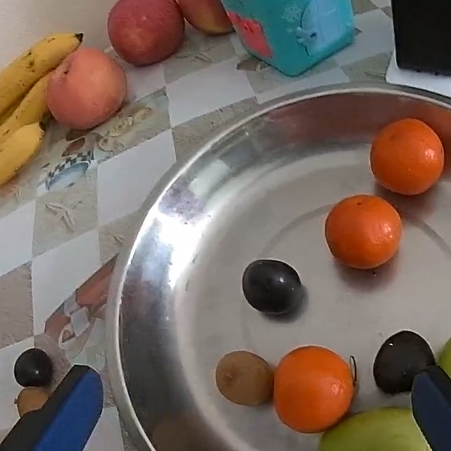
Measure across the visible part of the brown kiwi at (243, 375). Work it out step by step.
Real size ≈ 2.5 cm
Edges: (241, 405), (246, 350)
Size in pixels = √((246 − 241)² + (405 − 350)²) = 55 px
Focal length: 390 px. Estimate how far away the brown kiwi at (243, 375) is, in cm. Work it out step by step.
Depth = focal length × real size ÷ size in pixels = 390 × 2.5 ÷ 55 = 17.7 cm
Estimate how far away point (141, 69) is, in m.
0.336
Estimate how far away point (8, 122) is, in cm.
32.4
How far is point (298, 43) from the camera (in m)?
0.237
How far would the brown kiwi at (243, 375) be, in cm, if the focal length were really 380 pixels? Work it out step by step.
Depth = focal length × real size ÷ size in pixels = 380 × 2.5 ÷ 55 = 17.3 cm
